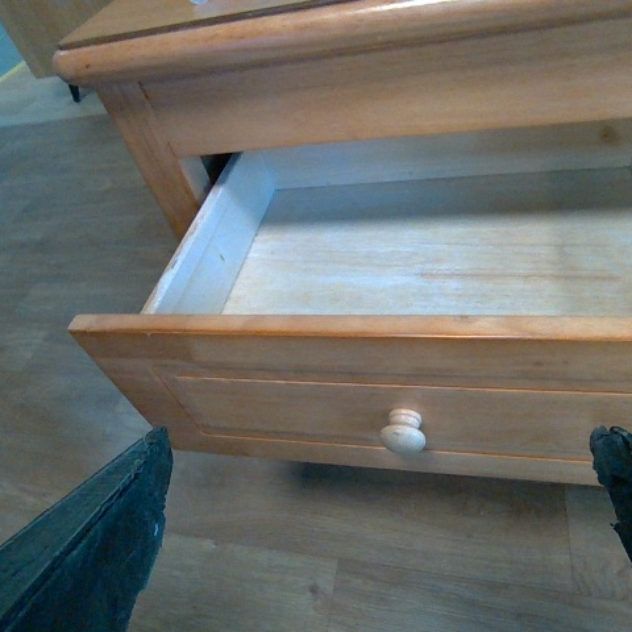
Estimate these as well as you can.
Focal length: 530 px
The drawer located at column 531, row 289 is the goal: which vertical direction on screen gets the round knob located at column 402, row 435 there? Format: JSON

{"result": "up"}

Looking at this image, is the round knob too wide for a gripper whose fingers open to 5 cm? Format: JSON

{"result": false}

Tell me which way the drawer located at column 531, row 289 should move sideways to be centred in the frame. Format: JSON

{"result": "left"}

